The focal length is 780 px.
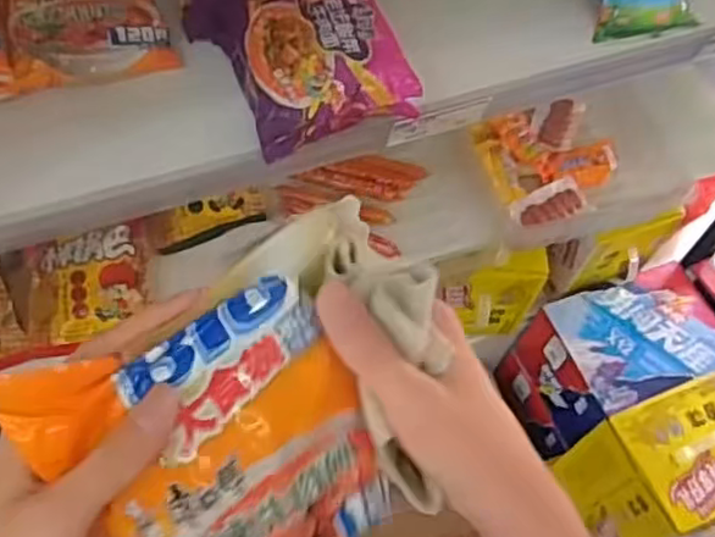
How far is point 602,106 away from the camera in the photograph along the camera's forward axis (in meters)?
1.15

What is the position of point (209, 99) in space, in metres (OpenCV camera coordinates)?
(-0.147, -0.167, 0.770)

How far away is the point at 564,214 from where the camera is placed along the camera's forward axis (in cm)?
107.5

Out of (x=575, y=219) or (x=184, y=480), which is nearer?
(x=184, y=480)

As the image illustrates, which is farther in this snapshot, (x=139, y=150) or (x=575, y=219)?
(x=575, y=219)

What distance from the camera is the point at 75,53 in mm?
731

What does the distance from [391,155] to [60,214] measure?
1.677 feet

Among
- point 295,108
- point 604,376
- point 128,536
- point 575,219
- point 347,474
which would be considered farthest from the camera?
point 604,376

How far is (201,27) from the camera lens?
0.77 meters

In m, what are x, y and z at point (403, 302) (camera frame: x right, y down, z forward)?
(0.019, 0.014, 0.338)

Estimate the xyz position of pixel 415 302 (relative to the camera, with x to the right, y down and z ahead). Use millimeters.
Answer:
(25, 14, 338)

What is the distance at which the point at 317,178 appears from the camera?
1087 mm

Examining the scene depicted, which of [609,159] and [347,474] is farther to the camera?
[609,159]

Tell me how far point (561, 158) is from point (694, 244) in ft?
1.38

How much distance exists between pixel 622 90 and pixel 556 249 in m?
0.30

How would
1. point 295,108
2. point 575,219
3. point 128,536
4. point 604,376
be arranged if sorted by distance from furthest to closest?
point 604,376 → point 575,219 → point 295,108 → point 128,536

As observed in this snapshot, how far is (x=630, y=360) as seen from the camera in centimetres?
127.7

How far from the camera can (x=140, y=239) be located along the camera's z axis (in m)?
0.98

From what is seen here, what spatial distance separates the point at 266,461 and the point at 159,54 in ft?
1.75

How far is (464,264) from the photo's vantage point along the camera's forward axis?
3.448ft

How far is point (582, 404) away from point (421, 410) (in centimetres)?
101.1

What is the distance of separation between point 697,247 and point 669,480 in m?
0.47

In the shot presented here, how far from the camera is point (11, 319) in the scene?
35.82 inches
